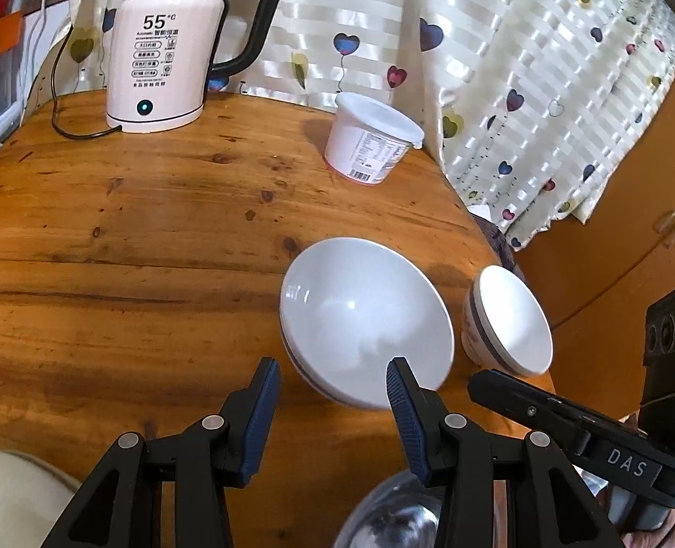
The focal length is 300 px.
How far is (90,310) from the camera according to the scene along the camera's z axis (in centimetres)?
14.9

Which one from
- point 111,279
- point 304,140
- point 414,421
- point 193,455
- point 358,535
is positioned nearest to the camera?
point 193,455

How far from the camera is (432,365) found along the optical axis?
0.550ft

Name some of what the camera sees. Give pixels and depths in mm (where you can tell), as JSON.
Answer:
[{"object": "white lidded tub", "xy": [371, 137], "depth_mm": 305}, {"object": "steel bowl", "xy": [390, 534], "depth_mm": 135}, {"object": "round wooden table", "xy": [118, 257], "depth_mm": 181}, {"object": "electric kettle", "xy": [165, 51]}]

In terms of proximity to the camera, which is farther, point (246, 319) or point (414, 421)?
point (246, 319)

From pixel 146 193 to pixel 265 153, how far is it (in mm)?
156

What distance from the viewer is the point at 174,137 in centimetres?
29.1

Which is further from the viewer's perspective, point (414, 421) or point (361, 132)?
point (361, 132)

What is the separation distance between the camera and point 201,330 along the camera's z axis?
0.180 metres

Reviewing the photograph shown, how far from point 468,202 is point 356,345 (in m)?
0.864

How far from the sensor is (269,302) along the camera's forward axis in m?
0.214

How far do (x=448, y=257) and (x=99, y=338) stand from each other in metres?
0.362

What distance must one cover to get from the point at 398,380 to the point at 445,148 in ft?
2.171

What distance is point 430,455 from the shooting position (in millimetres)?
65

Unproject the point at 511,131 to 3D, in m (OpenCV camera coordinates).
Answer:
(0.482, -0.400, 0.640)

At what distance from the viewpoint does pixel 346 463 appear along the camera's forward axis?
0.534 ft

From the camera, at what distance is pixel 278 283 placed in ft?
0.745

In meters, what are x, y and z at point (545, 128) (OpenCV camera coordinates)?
(0.579, -0.415, 0.595)
